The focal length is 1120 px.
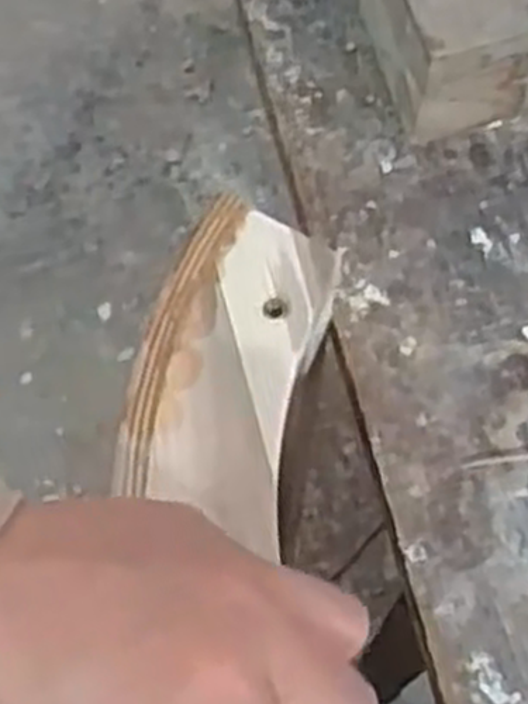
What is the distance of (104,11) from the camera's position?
1.535 meters

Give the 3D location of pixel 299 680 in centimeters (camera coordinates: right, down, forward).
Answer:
(0.9, 8.2, 28.3)

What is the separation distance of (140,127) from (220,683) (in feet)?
4.052

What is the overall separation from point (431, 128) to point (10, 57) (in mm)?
1135

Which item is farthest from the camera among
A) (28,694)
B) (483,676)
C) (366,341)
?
(366,341)

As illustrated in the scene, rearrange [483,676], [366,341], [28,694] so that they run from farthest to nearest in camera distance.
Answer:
[366,341], [483,676], [28,694]

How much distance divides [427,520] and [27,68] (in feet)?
3.951

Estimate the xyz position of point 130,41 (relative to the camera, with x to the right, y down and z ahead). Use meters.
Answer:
(-0.180, -0.418, 1.492)

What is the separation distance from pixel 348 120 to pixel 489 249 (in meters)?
0.083

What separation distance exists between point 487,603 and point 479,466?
0.050 meters

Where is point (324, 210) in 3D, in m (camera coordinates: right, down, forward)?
(0.025, -0.058, 0.454)

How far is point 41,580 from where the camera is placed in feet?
0.884

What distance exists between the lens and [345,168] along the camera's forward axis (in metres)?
0.459

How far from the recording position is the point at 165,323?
0.383 meters

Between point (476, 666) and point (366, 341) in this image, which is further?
point (366, 341)

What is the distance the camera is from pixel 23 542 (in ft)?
0.902

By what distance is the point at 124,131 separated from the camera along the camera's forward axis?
1.430 meters

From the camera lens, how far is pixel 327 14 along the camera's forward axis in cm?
49.0

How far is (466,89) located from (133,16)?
117.9cm

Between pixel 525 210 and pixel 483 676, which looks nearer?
pixel 483 676

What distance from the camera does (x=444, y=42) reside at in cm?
40.6

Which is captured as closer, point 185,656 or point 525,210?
point 185,656

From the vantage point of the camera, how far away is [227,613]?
0.875 ft
